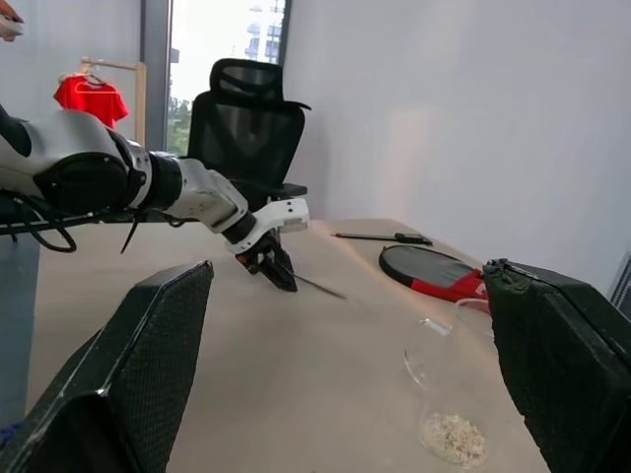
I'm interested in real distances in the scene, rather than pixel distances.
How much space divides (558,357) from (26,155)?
34.9 centimetres

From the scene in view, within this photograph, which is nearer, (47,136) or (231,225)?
(47,136)

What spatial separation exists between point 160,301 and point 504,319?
0.242 feet

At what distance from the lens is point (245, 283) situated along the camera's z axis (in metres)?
0.56

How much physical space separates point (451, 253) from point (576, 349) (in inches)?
32.13

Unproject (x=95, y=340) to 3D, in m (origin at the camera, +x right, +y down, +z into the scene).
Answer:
(-0.036, 0.017, 0.063)

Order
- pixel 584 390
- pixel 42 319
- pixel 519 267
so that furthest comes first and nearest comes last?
pixel 42 319, pixel 519 267, pixel 584 390

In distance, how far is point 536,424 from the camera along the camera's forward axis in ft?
0.24

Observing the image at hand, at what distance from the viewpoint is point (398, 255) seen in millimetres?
735

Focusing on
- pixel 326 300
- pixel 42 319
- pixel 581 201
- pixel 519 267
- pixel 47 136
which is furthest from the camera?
pixel 581 201

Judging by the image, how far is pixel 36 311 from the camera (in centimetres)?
42.2

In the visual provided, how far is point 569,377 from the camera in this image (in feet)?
0.21

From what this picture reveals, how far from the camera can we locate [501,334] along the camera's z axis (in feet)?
0.29

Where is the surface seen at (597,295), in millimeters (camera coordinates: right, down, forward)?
(52, 11, 70)

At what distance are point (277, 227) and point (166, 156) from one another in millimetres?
192

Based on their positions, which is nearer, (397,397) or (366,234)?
(397,397)

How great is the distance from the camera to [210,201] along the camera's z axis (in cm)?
45.8

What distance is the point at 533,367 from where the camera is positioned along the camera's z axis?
0.07 metres

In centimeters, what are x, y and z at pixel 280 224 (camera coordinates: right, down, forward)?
(-4.5, -1.5, 55.0)

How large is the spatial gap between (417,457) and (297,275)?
0.33 meters

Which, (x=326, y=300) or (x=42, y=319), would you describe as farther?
(x=326, y=300)

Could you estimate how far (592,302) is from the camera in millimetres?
68
